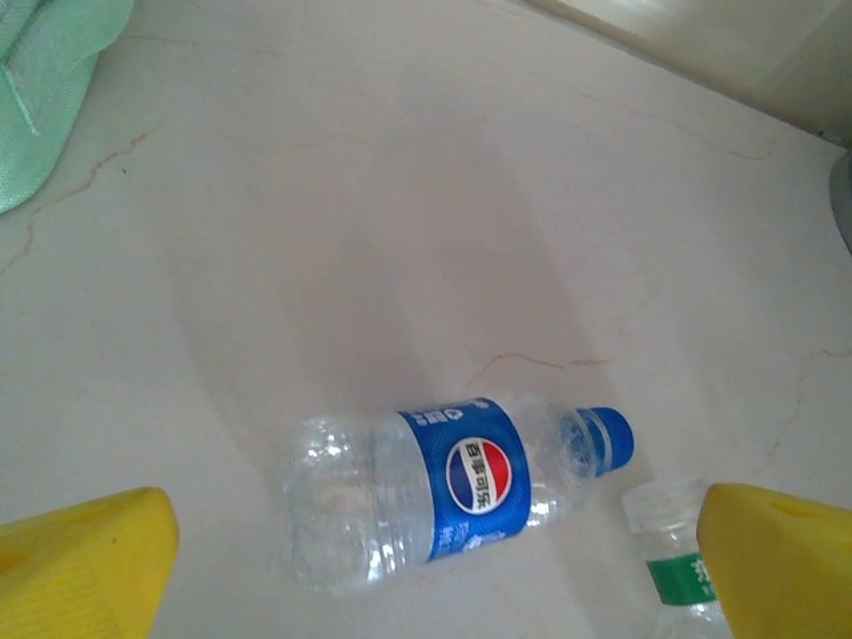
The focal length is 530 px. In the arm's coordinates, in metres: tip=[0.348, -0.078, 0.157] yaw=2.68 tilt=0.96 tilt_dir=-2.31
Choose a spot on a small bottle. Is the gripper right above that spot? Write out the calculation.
Small bottle: pixel (392, 491)
Going straight down, the gripper lands at: (338, 540)
Gap right in the image: about 0.016 m
Gap up in the image: about 0.016 m
Image right, in the arm's axes = (cos(yaw), sin(yaw)) = (cos(2.68), sin(2.68)) = (-0.895, 0.445)
Image up, in the arm's axes = (-sin(yaw), cos(yaw)) = (-0.445, -0.895)
Move = gap right * image right + gap up * image up = 0.016 * (-0.895, 0.445) + 0.016 * (-0.445, -0.895) = (-0.021, -0.007) m
Goal = tip + move = (0.348, -0.078) + (-0.021, -0.007) = (0.327, -0.085) m
Length of the move = sqrt((-0.021)^2 + (-0.007)^2) = 0.022 m
Lined up (within 0.02 m)? 0.022 >= 0.02, so no
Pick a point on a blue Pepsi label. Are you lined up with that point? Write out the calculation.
Blue Pepsi label: pixel (469, 439)
Going straight down, the gripper lands at: (338, 540)
Gap right in the image: about 0.045 m
Gap up in the image: about 0.036 m
Image right, in the arm's axes = (cos(yaw), sin(yaw)) = (cos(2.68), sin(2.68)) = (-0.895, 0.445)
Image up, in the arm's axes = (-sin(yaw), cos(yaw)) = (-0.445, -0.895)
Move = gap right * image right + gap up * image up = 0.045 * (-0.895, 0.445) + 0.036 * (-0.445, -0.895) = (-0.056, -0.012) m
Goal = tip + move = (0.348, -0.078) + (-0.056, -0.012) = (0.292, -0.090) m
Length of the move = sqrt((-0.056)^2 + (-0.012)^2) = 0.057 m
Lined up (within 0.02 m)? 0.057 >= 0.02, so no
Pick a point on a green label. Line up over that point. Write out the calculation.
Green label: pixel (682, 578)
Going straight down, the gripper lands at: (338, 540)
Gap right in the image: about 0.147 m
Gap up in the image: about -0.012 m
Image right, in the arm's axes = (cos(yaw), sin(yaw)) = (cos(2.68), sin(2.68)) = (-0.895, 0.445)
Image up, in the arm's axes = (-sin(yaw), cos(yaw)) = (-0.445, -0.895)
Move = gap right * image right + gap up * image up = 0.147 * (-0.895, 0.445) + (-0.012) * (-0.445, -0.895) = (-0.126, 0.076) m
Goal = tip + move = (0.348, -0.078) + (-0.126, 0.076) = (0.222, -0.002) m
Length of the move = sqrt((-0.126)^2 + 0.076^2) = 0.147 m
Lined up before moving (within 0.02 m)? 0.147 >= 0.02, so no
